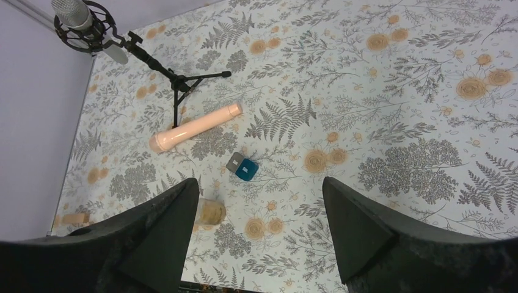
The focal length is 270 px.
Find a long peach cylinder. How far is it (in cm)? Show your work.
Position in the image: (195, 127)
Edges: (150, 146), (241, 110)
Size in the image = sqrt((241 - 150)^2 + (146 - 110)^2) = 98 px
Actual size ≈ 23.0 cm
Distance from the camera = focal length * actual size / size in the image = 270 * 23.0 / 98 = 63.4 cm
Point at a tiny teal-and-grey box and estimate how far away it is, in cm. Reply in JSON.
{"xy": [243, 166], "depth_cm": 52.4}
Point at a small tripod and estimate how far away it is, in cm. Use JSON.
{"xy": [177, 82], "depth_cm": 61.5}
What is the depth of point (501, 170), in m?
0.385
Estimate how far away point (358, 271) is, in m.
0.095
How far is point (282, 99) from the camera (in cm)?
55.9
